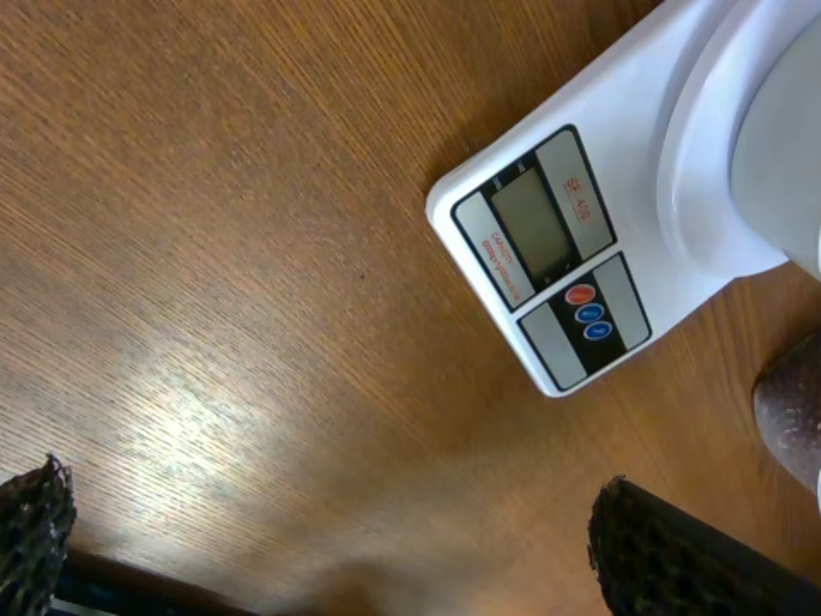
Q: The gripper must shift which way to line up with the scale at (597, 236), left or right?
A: right
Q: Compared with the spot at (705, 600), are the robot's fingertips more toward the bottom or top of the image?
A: top
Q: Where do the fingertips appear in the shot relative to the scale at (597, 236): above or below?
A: below
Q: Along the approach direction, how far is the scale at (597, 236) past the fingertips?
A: 0.158 m
